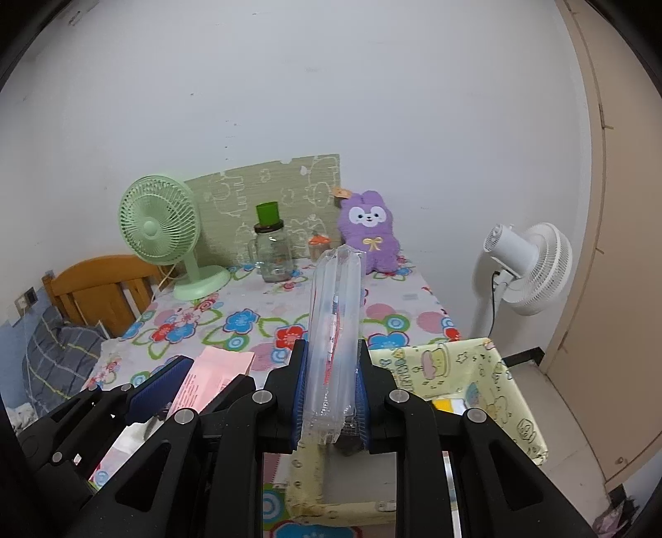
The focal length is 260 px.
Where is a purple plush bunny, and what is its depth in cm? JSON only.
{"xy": [364, 221], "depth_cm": 58.8}
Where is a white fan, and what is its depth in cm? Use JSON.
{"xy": [536, 258], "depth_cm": 52.8}
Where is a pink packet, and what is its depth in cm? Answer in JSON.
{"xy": [214, 366], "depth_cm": 13.4}
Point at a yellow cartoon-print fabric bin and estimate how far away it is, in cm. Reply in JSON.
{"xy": [470, 371], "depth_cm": 24.4}
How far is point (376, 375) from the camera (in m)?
0.092
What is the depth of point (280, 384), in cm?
8.7
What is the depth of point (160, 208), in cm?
42.6
